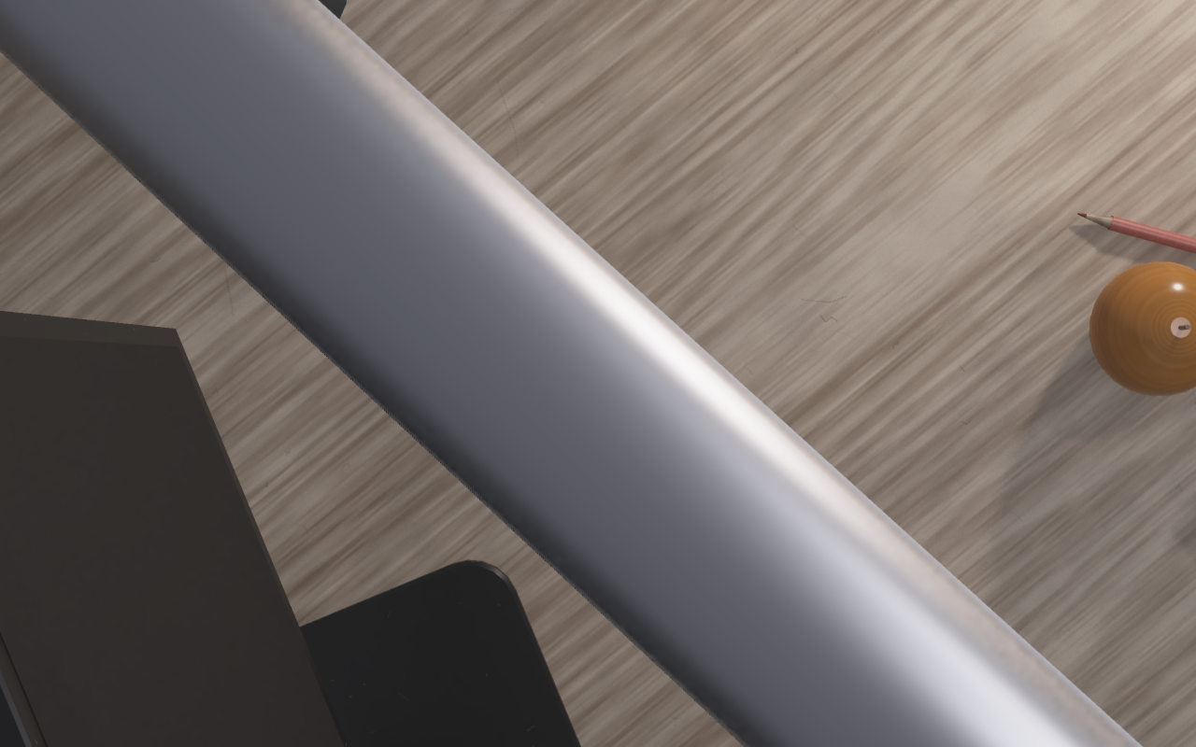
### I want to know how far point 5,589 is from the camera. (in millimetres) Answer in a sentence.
The depth is 434 mm.

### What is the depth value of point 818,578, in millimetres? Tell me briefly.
About 320 mm.

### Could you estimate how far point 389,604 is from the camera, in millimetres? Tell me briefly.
869 mm or so.

